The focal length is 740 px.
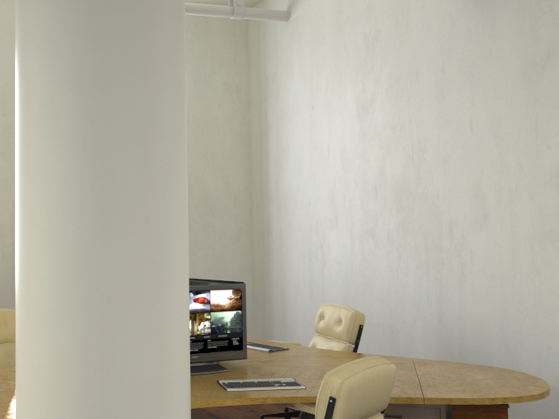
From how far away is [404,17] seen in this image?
6.89m

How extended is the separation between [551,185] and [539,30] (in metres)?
1.08

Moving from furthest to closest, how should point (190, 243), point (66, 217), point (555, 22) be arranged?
1. point (190, 243)
2. point (555, 22)
3. point (66, 217)

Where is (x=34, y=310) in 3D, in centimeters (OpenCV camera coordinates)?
(-67, 28, 197)

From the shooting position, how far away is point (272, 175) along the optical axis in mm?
9045

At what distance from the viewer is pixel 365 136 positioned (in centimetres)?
741

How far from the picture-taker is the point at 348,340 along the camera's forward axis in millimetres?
6160

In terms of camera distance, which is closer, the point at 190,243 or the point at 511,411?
the point at 511,411

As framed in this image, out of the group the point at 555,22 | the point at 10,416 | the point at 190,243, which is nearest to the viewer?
the point at 10,416

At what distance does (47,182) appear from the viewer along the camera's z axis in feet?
6.39

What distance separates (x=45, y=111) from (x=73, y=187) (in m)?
0.23

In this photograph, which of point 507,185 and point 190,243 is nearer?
point 507,185

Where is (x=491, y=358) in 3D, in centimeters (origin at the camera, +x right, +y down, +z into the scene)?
(153, 110, 609)

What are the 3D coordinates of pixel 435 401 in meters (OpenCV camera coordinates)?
(0.82, 1.04, 4.41)

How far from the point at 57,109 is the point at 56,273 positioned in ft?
1.47

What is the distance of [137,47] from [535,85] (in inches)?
168

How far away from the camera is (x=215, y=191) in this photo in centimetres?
932

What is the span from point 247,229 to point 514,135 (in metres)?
4.27

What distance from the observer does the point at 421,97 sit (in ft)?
22.0

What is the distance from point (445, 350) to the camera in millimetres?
6519

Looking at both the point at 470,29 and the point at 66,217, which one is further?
the point at 470,29

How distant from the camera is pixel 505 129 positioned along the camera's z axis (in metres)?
5.92

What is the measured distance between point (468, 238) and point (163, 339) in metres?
4.59
